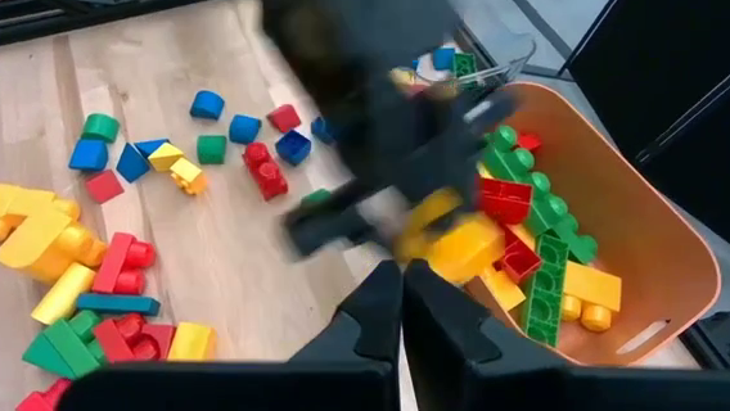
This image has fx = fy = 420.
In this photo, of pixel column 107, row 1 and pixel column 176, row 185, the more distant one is pixel column 107, row 1.
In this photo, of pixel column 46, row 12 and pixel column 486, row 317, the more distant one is pixel column 46, row 12.
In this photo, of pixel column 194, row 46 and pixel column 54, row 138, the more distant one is pixel column 194, row 46.
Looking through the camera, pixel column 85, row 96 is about 546 mm away.
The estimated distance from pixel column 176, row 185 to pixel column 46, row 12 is 362 mm.
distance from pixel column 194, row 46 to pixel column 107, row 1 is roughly 141 mm
